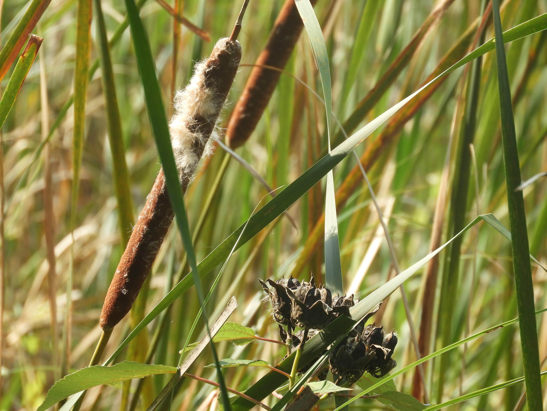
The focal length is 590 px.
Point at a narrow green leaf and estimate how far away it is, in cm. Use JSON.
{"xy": [231, 335], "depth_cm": 31.2}
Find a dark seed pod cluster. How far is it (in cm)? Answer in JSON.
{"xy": [321, 315], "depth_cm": 27.2}
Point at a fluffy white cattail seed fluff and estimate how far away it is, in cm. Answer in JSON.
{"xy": [202, 107], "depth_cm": 30.8}
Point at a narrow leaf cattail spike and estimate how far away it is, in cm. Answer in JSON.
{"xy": [187, 160], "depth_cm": 31.3}
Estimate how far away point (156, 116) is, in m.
0.253
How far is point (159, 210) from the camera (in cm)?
30.1
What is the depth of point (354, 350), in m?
0.276
